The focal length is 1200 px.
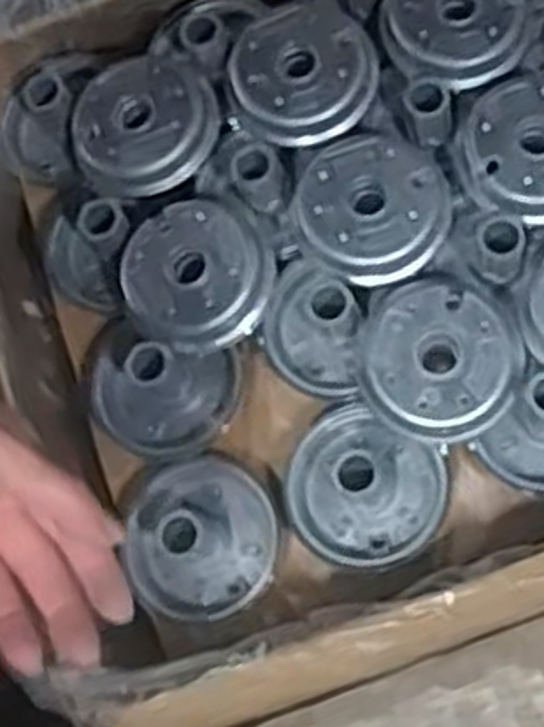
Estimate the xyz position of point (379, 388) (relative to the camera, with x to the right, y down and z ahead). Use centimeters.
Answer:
(5.9, 1.4, 65.5)

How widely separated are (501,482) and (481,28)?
26.8 centimetres

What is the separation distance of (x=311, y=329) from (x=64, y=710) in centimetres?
25.4

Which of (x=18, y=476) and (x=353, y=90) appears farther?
(x=353, y=90)

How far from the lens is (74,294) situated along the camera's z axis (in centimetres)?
75.6

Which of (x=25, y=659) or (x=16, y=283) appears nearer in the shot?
(x=25, y=659)

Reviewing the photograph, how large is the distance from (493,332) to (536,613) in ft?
0.497

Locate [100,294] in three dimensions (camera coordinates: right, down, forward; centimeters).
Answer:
(-10.6, -4.4, 75.4)

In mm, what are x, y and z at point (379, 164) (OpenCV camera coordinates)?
(62, -115, 684)

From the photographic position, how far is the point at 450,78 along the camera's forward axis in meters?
0.708

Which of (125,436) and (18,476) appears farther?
(125,436)

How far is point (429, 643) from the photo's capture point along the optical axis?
0.623m

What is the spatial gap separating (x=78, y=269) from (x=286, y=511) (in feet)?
0.681

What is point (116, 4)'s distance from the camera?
0.745 m

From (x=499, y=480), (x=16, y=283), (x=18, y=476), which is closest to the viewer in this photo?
(x=18, y=476)

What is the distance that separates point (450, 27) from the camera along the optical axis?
702 mm

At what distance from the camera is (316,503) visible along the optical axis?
2.268 ft

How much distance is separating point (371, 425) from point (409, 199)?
0.132 meters

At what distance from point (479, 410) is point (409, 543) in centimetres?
8.8

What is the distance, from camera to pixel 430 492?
2.229 feet

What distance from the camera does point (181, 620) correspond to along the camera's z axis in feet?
2.293

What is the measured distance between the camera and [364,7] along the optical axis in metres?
0.746

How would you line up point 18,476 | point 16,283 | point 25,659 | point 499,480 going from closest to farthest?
point 18,476 → point 25,659 → point 499,480 → point 16,283
